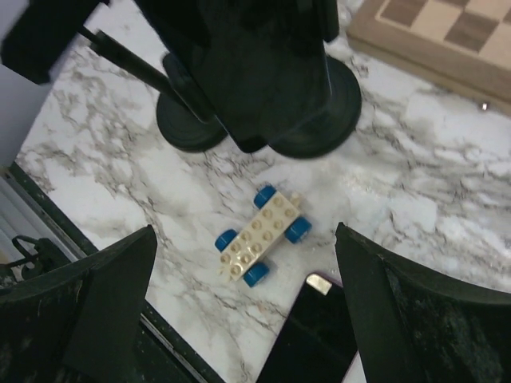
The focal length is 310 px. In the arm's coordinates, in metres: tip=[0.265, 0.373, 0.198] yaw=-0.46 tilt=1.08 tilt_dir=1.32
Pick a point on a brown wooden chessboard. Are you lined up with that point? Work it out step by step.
Brown wooden chessboard: at (453, 43)
Going straight down, the gripper lands at: (318, 240)
Gap right in the image ≈ 0.131 m
Gap up in the image ≈ 0.164 m
Image right, in the arm's axes = (cos(yaw), sin(yaw)) = (cos(-0.46), sin(-0.46)) = (0.896, -0.444)
Image up, in the arm's axes = (-sin(yaw), cos(yaw)) = (0.444, 0.896)
Move = gap right × image right + gap up × image up = 0.131 × (0.896, -0.444) + 0.164 × (0.444, 0.896) = (0.190, 0.089) m
Target = tip + move = (0.265, 0.373) + (0.190, 0.089) = (0.455, 0.462) m
Length of the move = √(0.190² + 0.089²) = 0.210 m
Lined up (within 0.02 m)? 0.210 ≥ 0.02, so no
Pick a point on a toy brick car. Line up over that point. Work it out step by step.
Toy brick car: at (243, 249)
Going straight down, the gripper lands at: (318, 240)
Gap right in the image ≈ -0.070 m
Gap up in the image ≈ -0.008 m
Image right, in the arm's axes = (cos(yaw), sin(yaw)) = (cos(-0.46), sin(-0.46)) = (0.896, -0.444)
Image up, in the arm's axes = (-sin(yaw), cos(yaw)) = (0.444, 0.896)
Move = gap right × image right + gap up × image up = -0.070 × (0.896, -0.444) + (-0.008) × (0.444, 0.896) = (-0.066, 0.024) m
Target = tip + move = (0.265, 0.373) + (-0.066, 0.024) = (0.199, 0.397) m
Length of the move = √((-0.066)² + 0.024²) = 0.070 m
Lined up before the move (within 0.02 m)? 0.070 ≥ 0.02, so no
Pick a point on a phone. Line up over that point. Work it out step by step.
Phone: at (314, 347)
Going straight down, the gripper lands at: (318, 240)
Gap right in the image ≈ -0.007 m
Gap up in the image ≈ -0.101 m
Image right, in the arm's axes = (cos(yaw), sin(yaw)) = (cos(-0.46), sin(-0.46)) = (0.896, -0.444)
Image up, in the arm's axes = (-sin(yaw), cos(yaw)) = (0.444, 0.896)
Move = gap right × image right + gap up × image up = -0.007 × (0.896, -0.444) + (-0.101) × (0.444, 0.896) = (-0.051, -0.087) m
Target = tip + move = (0.265, 0.373) + (-0.051, -0.087) = (0.214, 0.286) m
Length of the move = √((-0.051)² + (-0.087)²) = 0.101 m
Lined up before the move (within 0.02 m)? 0.101 ≥ 0.02, so no
